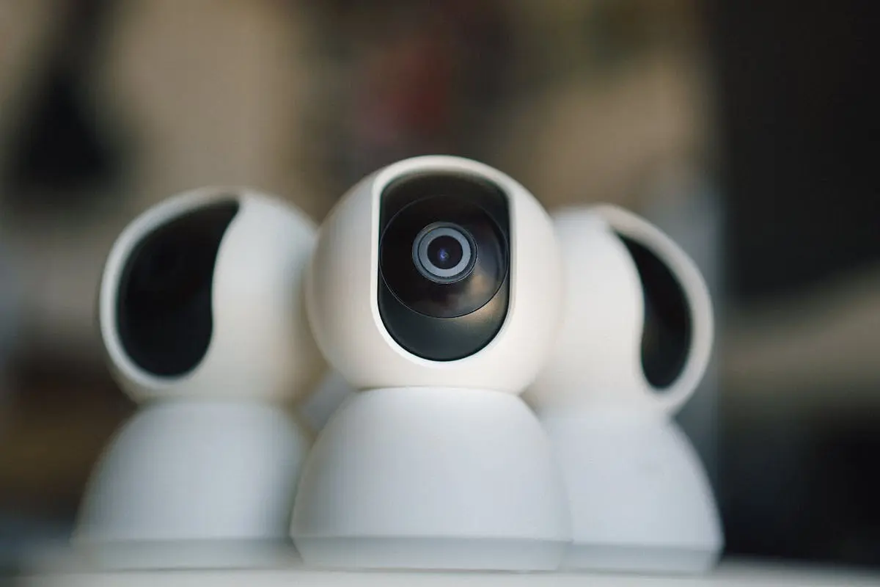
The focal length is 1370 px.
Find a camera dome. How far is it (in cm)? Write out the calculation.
Position in the image: (436, 279)
Edges: (306, 285), (562, 274)
Span in pixels = √((562 - 306)² + (285 - 274)²) = 256 px
Actual span ≈ 7.3 cm
Distance from the camera = focal length · actual span / span in pixels = 1370 · 7.3 / 256 = 39.1 cm
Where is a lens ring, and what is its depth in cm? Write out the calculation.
Position in the image: (432, 267)
Edges: (414, 238), (471, 267)
Span in pixels = √((471 - 414)² + (267 - 238)²) = 64 px
Actual span ≈ 1.8 cm
Distance from the camera = focal length · actual span / span in pixels = 1370 · 1.8 / 64 = 38.5 cm
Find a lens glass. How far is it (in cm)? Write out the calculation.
Position in the image: (443, 256)
Edges: (381, 241), (506, 270)
Span in pixels = √((506 - 381)² + (270 - 241)²) = 128 px
Actual span ≈ 3.6 cm
Distance from the camera = focal length · actual span / span in pixels = 1370 · 3.6 / 128 = 38.5 cm
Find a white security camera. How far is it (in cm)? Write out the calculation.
Position in the image: (435, 374)
Edges: (428, 568), (439, 155)
Span in pixels = √((439 - 428)² + (568 - 155)²) = 413 px
Actual span ≈ 11.6 cm
Distance from the camera = focal length · actual span / span in pixels = 1370 · 11.6 / 413 = 38.5 cm
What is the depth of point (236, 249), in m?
0.426
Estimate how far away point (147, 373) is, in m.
0.432
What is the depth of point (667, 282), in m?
0.459
